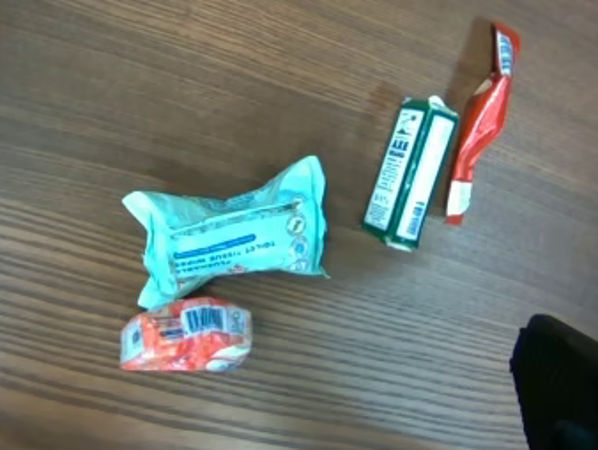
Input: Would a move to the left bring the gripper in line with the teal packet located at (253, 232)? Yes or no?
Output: no
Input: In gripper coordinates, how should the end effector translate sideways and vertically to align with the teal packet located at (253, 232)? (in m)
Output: 0.012 m to the right; 0.122 m down
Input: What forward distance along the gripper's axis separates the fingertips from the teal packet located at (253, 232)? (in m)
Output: 0.208 m
